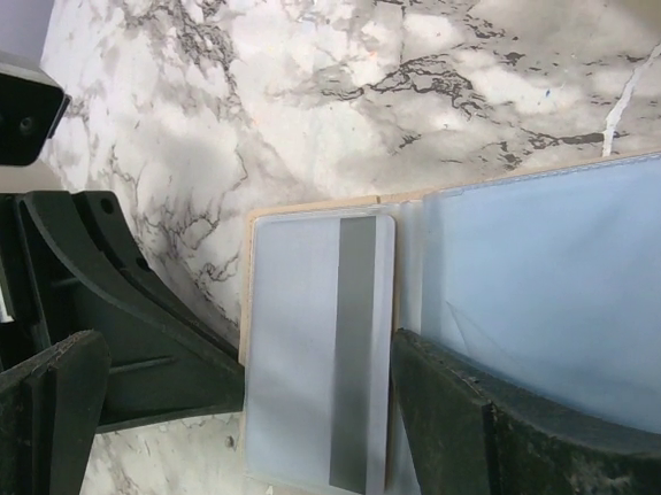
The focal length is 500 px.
1. Which side edge of the image, left or right, would the card holder near (579, 264) reach if pushed sideways along the longest route out?
left
2. Which thirds line would the card holder near (579, 264) have to cross the centre of the frame to reach: right or left?
left
